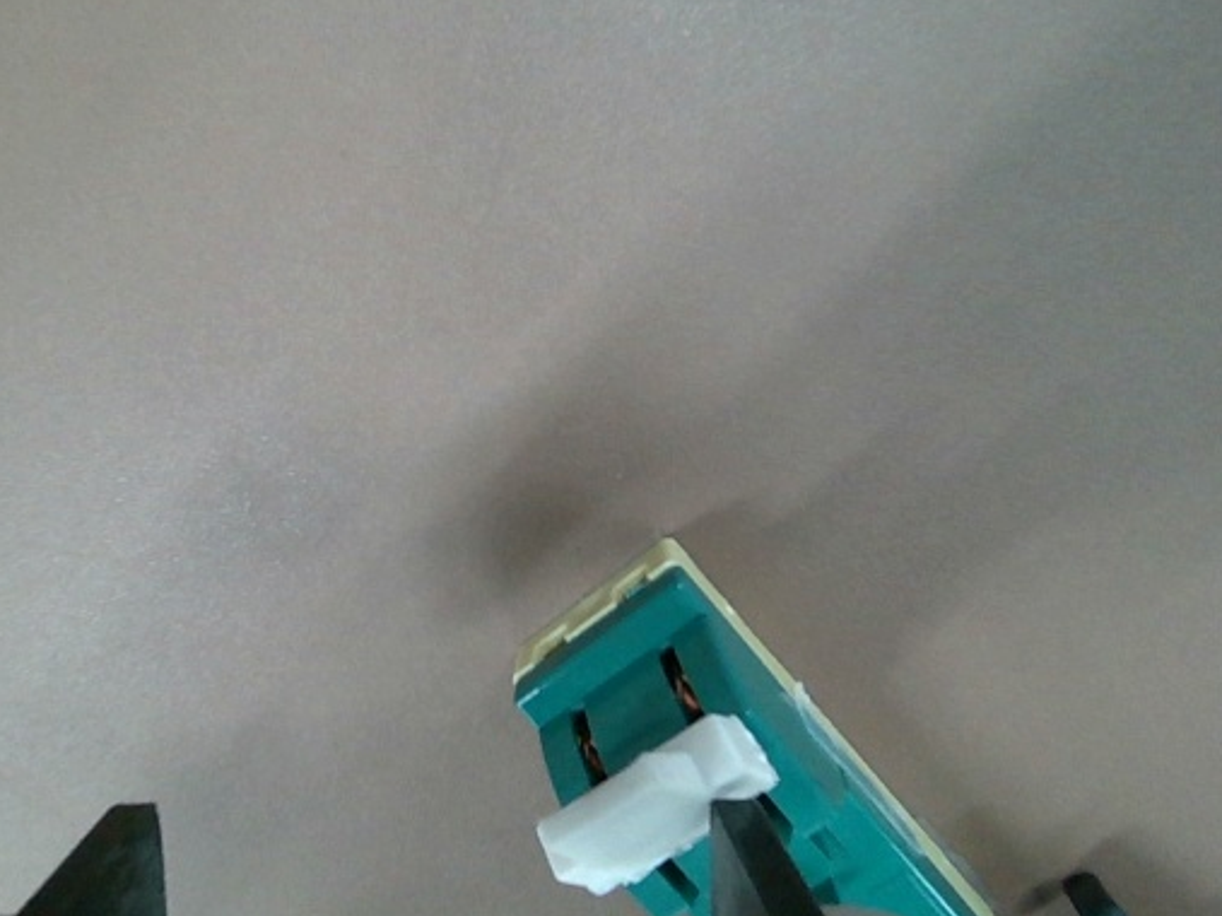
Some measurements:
Not the length, the width: how wide is the white lever at pixel (659, 806)? In mm, please. Answer: 17
Guess the length of the white lever at pixel (659, 806). In mm, please. Answer: 41
depth of the white lever at pixel (659, 806)
In mm, please. Answer: 151
